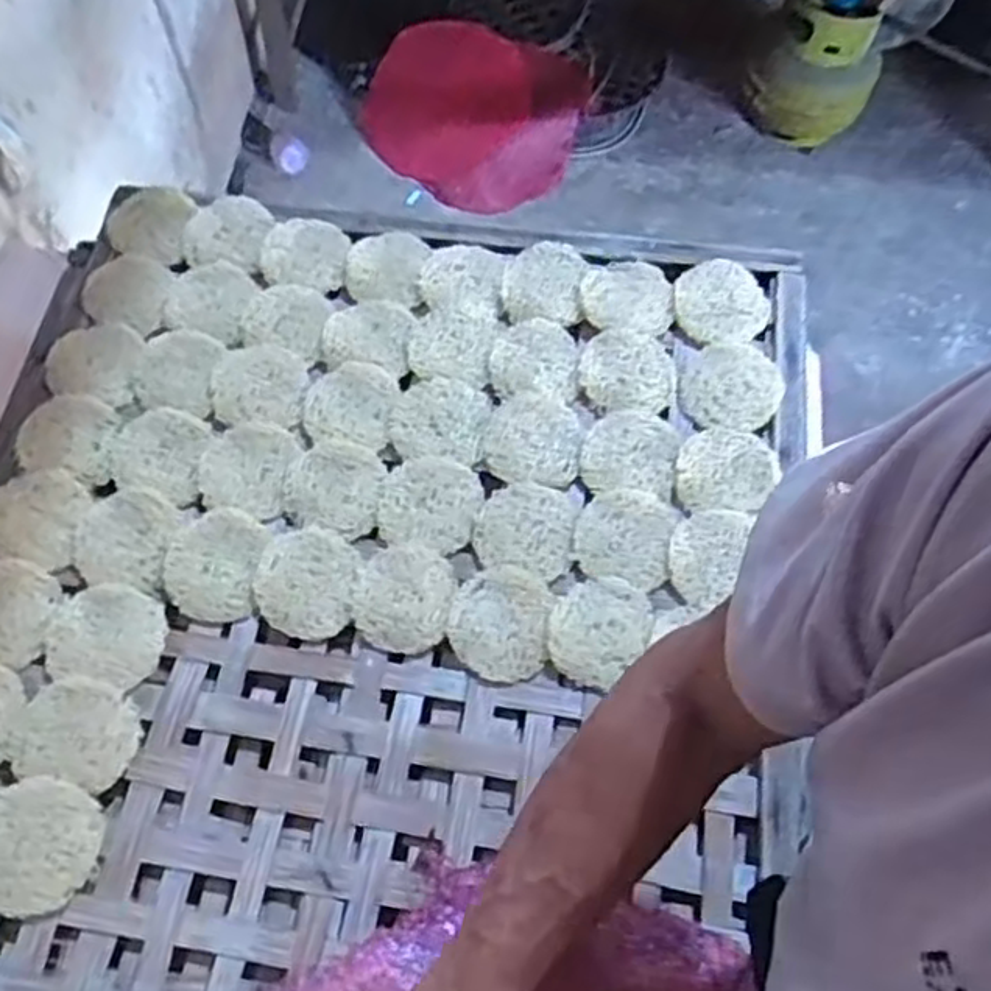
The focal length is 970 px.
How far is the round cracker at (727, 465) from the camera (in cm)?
73.5
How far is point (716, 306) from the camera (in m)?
0.792
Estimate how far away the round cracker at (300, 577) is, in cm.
70.2
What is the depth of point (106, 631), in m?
0.674
